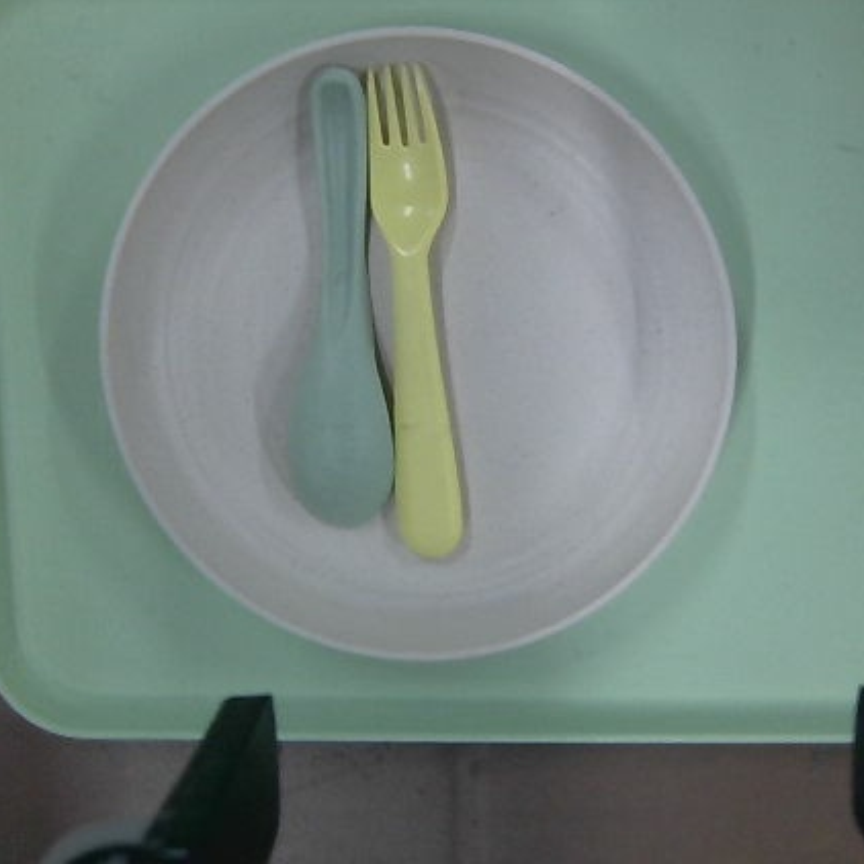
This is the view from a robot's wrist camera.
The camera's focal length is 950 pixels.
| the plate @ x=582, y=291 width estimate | 20.1 cm. |
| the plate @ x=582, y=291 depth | 31.9 cm. |
